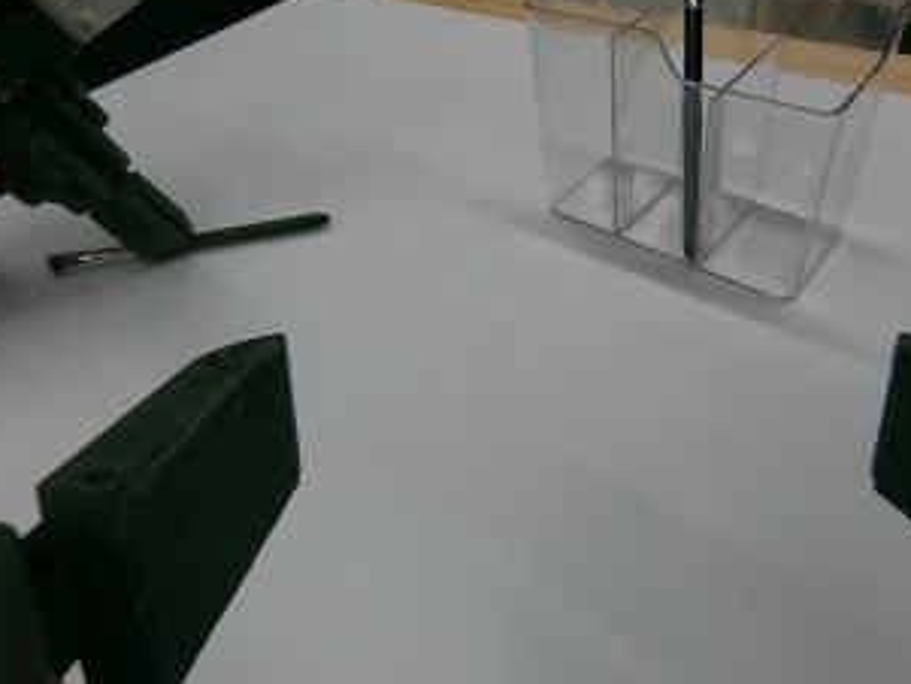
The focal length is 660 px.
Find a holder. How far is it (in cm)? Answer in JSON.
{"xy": [715, 125], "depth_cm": 23.6}
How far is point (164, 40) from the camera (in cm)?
124.3
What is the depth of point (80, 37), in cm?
25.3
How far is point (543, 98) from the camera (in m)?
0.284
